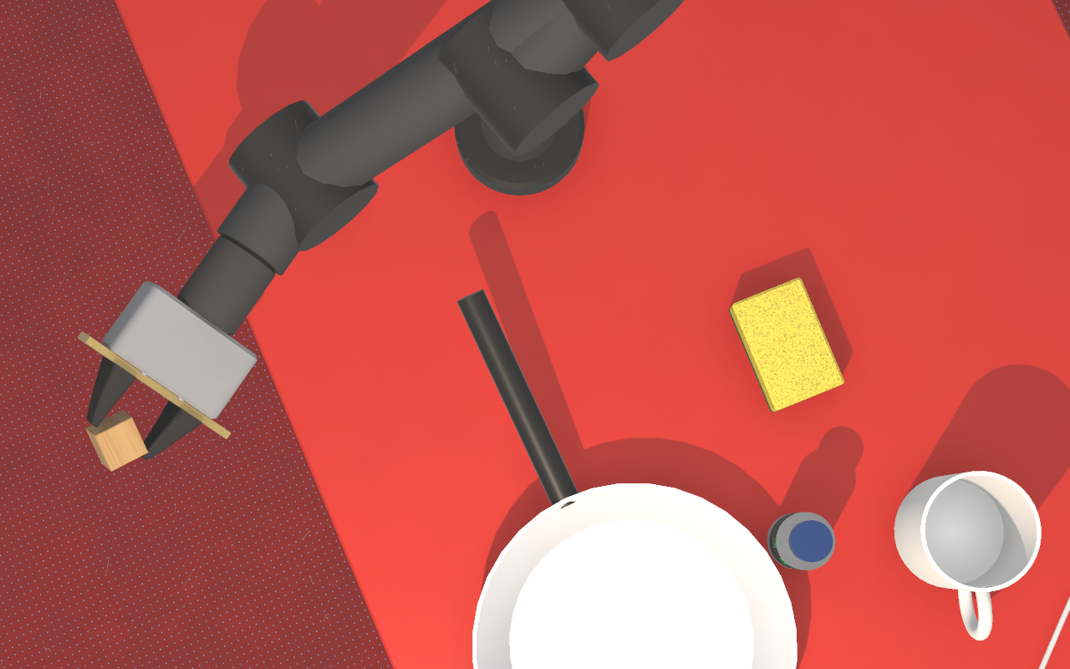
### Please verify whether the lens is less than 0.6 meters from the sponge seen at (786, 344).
No

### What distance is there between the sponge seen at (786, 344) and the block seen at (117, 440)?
0.50 meters

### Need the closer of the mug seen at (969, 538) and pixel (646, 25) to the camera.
Pixel (646, 25)

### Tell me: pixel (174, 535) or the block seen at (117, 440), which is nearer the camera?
The block seen at (117, 440)

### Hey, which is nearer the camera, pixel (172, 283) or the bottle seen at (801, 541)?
The bottle seen at (801, 541)

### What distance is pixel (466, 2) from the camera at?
1.48 meters

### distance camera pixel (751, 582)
1.42 meters

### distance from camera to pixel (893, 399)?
1.45 meters

